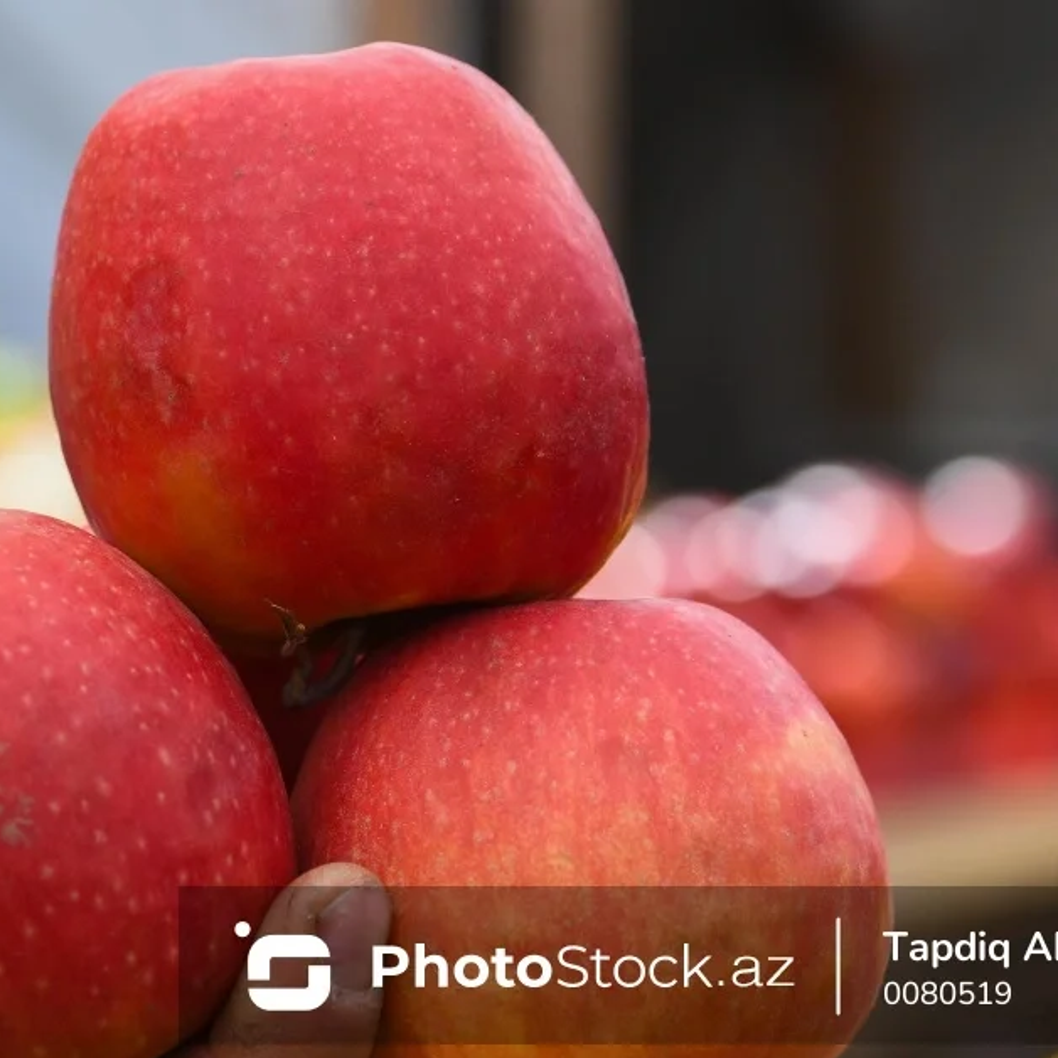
true distance the point at <88, 881> to the top apple at pixel <344, 342>	0.08 meters
true distance the point at <536, 386> to the point at <149, 947>	0.09 meters
the top apple at pixel <344, 342> range from camera	0.41 meters
the point at <149, 947> depth	0.39 meters
the point at <546, 767> depth (from camera)	0.40 meters
the point at <536, 386> depth (from camera)	0.42 meters
